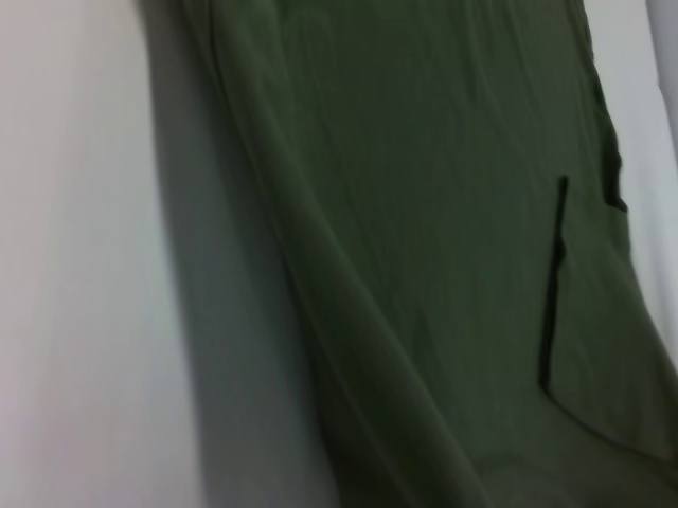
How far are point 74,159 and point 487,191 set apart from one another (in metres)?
0.273

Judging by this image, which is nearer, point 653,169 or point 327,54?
point 327,54

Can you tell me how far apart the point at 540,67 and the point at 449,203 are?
0.219 metres

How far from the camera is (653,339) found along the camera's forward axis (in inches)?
22.28

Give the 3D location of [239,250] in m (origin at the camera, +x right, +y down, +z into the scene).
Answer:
(-0.032, -0.003, 0.226)

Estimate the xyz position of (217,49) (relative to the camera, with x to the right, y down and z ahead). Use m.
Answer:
(-0.040, -0.075, 0.231)

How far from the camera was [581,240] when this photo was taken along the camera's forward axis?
508mm

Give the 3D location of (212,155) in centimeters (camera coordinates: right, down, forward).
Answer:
(-4.1, -3.6, 22.4)

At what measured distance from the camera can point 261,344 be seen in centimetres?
22.8

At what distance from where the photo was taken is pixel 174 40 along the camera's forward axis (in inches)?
8.65

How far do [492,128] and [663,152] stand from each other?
0.536 meters

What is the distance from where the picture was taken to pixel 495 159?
41.4cm

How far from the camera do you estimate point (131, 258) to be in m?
0.192

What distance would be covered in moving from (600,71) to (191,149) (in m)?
0.564

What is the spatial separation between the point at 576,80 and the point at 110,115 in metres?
0.492

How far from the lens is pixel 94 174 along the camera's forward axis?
18.8cm

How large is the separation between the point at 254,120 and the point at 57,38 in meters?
0.074

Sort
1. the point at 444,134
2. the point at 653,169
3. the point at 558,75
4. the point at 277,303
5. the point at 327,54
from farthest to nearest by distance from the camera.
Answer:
the point at 653,169 > the point at 558,75 > the point at 444,134 > the point at 327,54 > the point at 277,303

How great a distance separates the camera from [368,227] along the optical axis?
29.8 cm

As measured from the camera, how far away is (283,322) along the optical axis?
0.238 metres

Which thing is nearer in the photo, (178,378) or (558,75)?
(178,378)

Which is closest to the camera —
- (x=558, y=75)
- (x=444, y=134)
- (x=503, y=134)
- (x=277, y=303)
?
(x=277, y=303)

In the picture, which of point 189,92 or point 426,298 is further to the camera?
point 426,298
